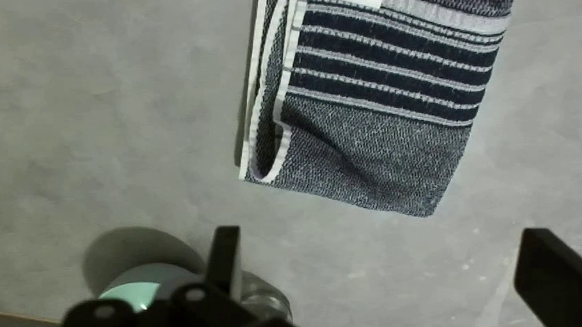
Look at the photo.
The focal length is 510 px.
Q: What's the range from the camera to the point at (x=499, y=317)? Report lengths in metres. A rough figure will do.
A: about 0.65 metres
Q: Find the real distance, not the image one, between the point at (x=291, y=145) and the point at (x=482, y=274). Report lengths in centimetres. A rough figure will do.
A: about 32 centimetres
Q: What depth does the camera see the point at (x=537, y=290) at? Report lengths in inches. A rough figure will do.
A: about 6 inches
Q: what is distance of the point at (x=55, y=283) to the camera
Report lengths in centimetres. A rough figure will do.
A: about 66 centimetres
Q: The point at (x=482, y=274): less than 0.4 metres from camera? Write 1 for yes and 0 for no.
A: 0
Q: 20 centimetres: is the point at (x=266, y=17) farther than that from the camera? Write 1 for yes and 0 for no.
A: 1
